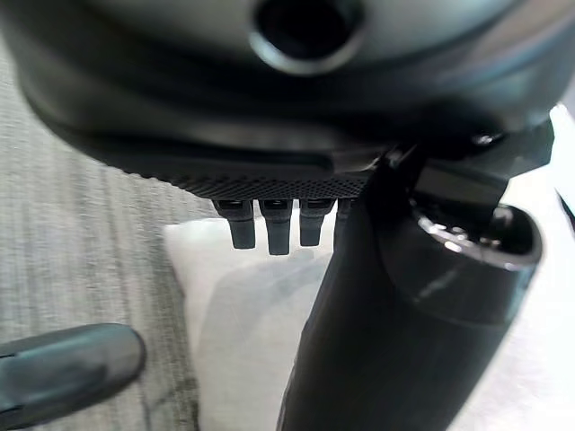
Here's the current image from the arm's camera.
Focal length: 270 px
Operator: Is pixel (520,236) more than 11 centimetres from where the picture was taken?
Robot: no
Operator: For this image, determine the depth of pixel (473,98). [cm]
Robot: 5.0 centimetres from the camera.
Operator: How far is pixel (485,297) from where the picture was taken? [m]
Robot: Somewhere near 0.055 metres.
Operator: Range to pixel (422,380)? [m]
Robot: Roughly 0.063 metres.
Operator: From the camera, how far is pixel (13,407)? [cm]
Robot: Depth: 19.8 centimetres.
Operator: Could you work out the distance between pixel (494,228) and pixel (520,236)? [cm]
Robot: I'd say 0.6 centimetres.
